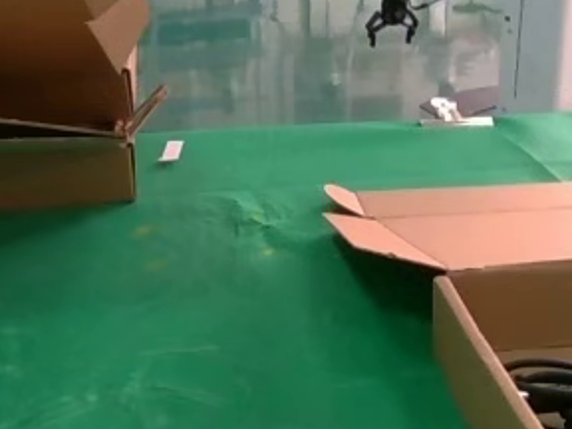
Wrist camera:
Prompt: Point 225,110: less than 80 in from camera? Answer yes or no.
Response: No.

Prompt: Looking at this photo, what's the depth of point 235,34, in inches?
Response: 160.7 in.

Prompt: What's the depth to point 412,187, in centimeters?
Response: 66.6 cm.

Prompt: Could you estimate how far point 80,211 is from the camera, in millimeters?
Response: 631 mm.

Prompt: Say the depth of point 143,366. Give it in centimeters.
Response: 45.8 cm.

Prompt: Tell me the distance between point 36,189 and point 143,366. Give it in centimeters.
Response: 23.4 cm.

